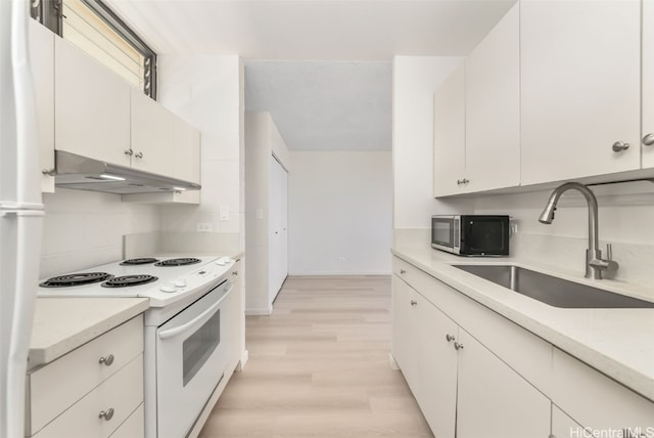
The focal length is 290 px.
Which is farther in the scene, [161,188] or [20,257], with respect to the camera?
[161,188]

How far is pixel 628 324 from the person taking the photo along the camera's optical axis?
2.26 feet

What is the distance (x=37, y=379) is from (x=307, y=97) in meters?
3.47

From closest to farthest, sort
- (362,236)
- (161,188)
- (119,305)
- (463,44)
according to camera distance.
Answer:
(119,305) < (161,188) < (463,44) < (362,236)

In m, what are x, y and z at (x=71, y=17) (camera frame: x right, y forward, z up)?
(-1.36, 1.53, 1.06)

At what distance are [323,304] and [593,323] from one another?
10.9ft

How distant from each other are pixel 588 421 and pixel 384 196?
515 cm

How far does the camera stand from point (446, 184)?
6.82ft

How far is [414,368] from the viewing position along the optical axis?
1.69 meters

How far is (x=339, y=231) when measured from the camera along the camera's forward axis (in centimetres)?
563

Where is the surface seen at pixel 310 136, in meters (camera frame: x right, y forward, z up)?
(-0.28, 4.87, 1.38)

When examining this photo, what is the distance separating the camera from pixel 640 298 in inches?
37.1

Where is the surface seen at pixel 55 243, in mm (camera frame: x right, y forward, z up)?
(-1345, 1435, -119)

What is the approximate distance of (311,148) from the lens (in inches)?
215

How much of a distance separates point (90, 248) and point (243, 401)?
1313mm

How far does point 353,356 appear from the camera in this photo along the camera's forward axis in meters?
2.43

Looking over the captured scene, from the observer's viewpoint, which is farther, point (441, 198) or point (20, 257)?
point (441, 198)

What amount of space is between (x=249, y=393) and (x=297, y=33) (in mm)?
2487

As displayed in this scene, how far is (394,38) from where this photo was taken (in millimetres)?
2078

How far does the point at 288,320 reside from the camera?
327 centimetres

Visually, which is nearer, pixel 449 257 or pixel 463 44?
pixel 449 257

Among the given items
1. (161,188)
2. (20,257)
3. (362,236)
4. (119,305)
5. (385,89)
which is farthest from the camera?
(362,236)

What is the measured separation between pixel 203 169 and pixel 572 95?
7.37 feet
